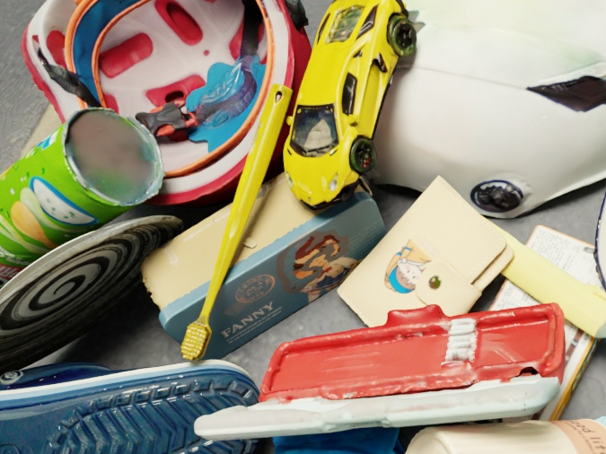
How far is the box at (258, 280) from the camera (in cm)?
59.6
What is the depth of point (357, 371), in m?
0.468
